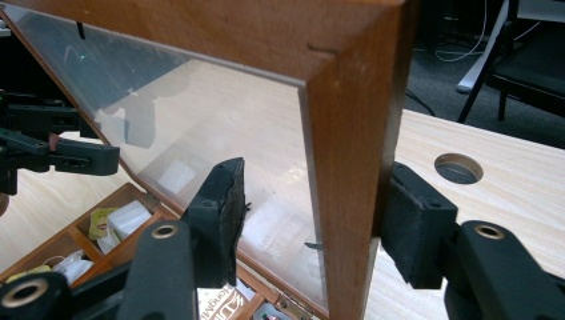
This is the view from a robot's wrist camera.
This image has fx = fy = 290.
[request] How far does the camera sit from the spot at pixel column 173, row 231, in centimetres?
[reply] About 6 centimetres.
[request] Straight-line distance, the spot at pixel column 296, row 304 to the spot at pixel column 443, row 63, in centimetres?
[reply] About 184 centimetres.
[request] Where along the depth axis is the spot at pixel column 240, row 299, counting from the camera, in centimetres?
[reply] About 22 centimetres.
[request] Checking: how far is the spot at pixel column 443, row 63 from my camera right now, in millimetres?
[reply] About 1657 millimetres.
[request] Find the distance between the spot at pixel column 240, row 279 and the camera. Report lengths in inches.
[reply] About 8 inches.
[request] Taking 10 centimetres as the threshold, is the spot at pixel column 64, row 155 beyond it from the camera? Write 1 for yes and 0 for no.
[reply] 1
